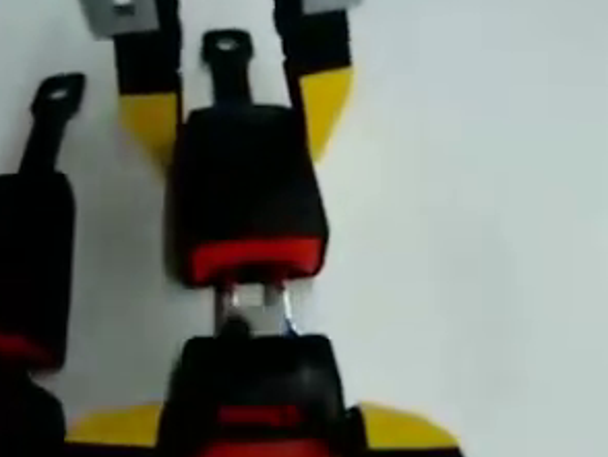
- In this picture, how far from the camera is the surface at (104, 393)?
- 134 millimeters
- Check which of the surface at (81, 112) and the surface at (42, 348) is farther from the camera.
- the surface at (81, 112)
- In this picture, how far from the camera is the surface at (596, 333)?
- 173 millimeters
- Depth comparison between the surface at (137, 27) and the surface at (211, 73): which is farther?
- the surface at (211, 73)
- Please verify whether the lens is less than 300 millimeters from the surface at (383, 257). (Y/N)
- Y
